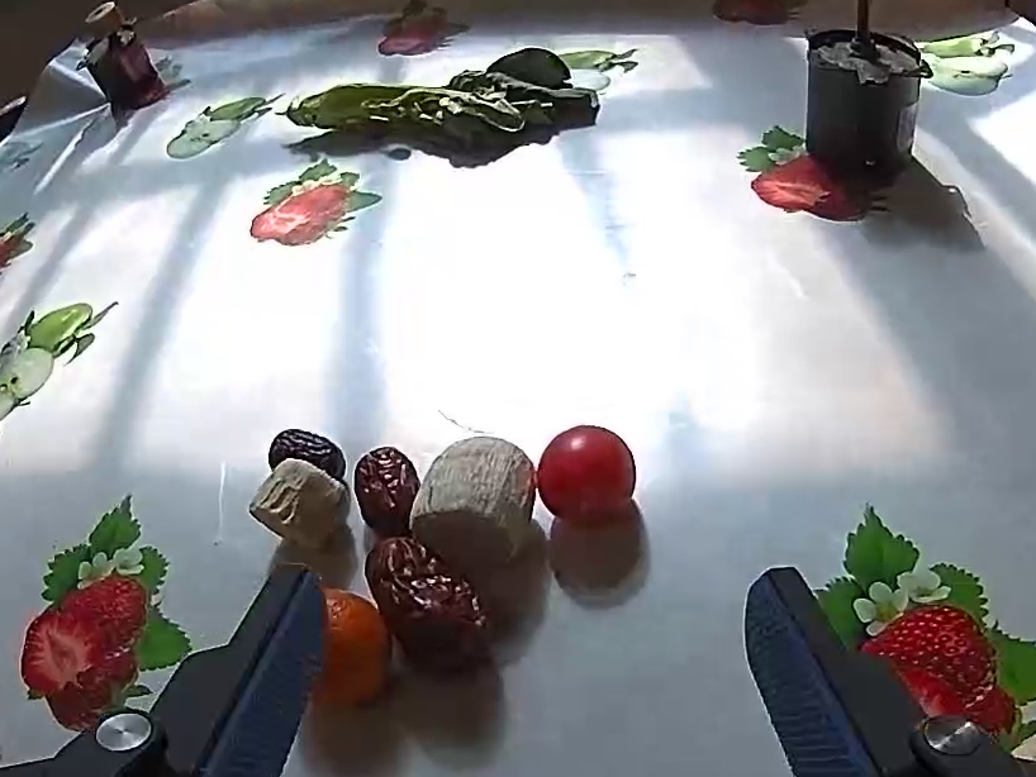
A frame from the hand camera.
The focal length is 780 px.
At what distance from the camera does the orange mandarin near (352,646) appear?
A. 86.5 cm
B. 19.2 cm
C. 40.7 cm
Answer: B
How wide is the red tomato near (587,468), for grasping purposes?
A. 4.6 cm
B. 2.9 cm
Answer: B
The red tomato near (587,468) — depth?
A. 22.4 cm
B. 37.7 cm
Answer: A
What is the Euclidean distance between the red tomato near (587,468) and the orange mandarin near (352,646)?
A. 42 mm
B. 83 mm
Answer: B
